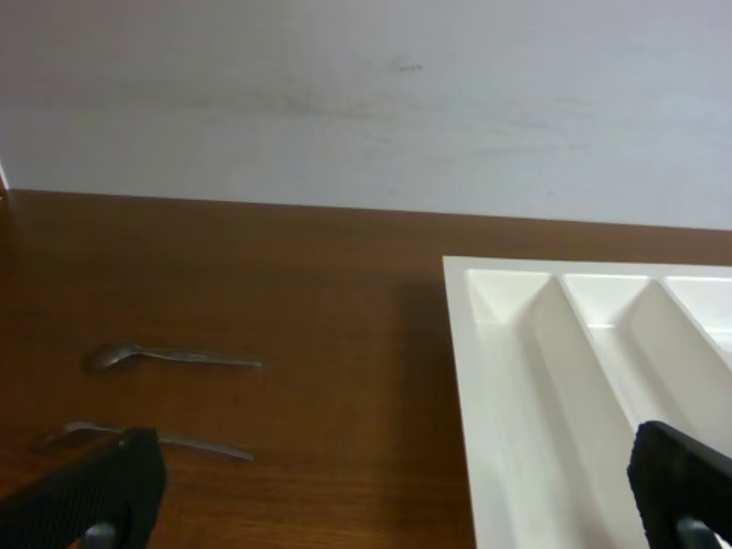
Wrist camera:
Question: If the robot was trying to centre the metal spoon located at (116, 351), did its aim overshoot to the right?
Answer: yes

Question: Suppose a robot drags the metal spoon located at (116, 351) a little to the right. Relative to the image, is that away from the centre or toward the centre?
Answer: toward the centre

